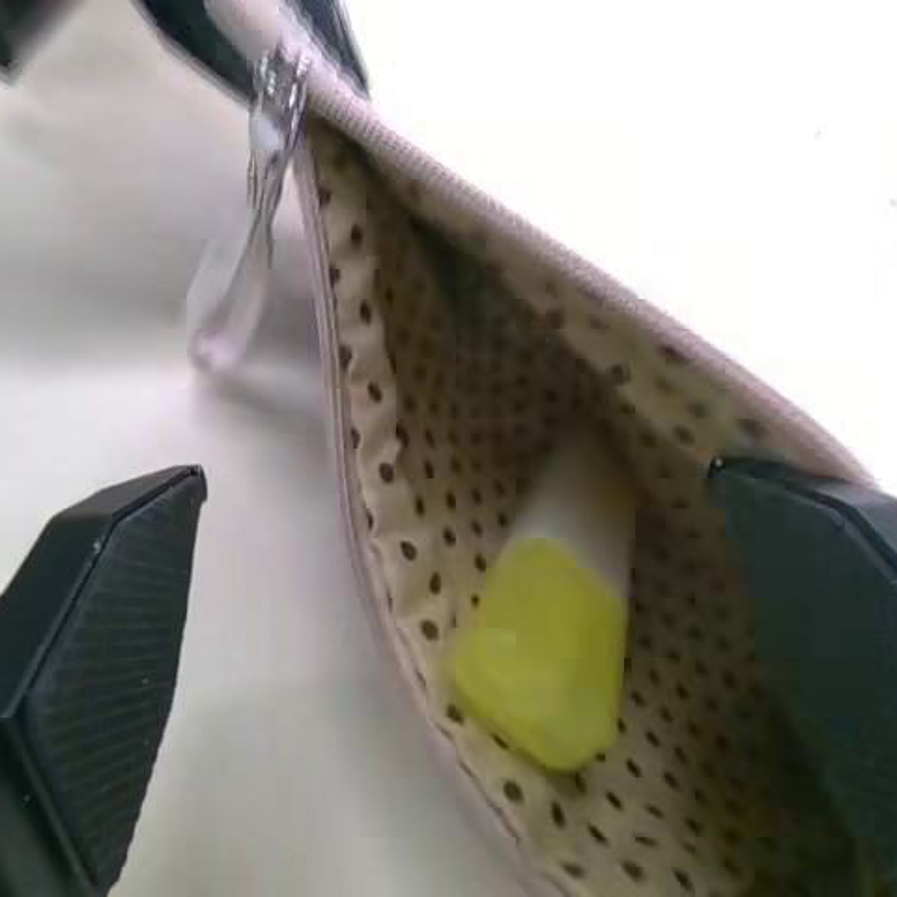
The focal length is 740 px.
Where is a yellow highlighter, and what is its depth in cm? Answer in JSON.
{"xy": [539, 653], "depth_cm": 12.6}
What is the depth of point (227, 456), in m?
0.155
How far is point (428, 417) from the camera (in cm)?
13.9
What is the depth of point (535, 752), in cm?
12.3
